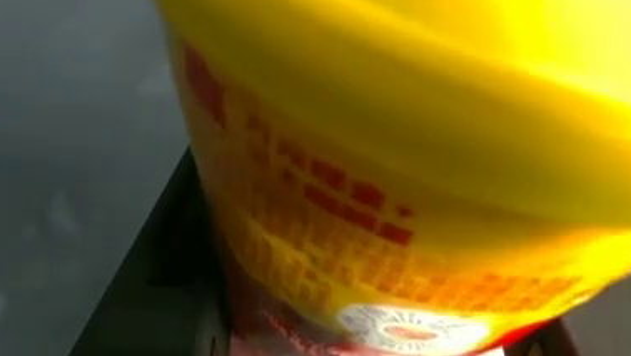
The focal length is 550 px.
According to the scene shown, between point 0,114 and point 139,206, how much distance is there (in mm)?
79

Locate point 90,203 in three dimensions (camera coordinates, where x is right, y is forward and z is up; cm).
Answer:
(-9.6, 23.5, -1.1)

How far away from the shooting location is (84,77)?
260mm

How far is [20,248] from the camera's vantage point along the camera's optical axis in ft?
0.733

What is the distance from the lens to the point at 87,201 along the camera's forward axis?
236 millimetres

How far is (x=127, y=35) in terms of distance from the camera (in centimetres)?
27.4

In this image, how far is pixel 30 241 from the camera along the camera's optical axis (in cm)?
22.5

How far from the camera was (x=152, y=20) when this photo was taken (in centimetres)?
28.0

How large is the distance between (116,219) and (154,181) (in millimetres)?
23

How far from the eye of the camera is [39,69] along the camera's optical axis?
25.9cm

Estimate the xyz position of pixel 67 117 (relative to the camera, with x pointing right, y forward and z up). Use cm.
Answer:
(-11.4, 25.1, 2.8)

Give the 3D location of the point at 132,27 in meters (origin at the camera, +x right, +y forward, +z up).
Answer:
(-0.094, 0.276, 0.077)

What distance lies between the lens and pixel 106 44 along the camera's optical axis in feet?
0.885

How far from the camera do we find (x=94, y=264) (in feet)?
0.737
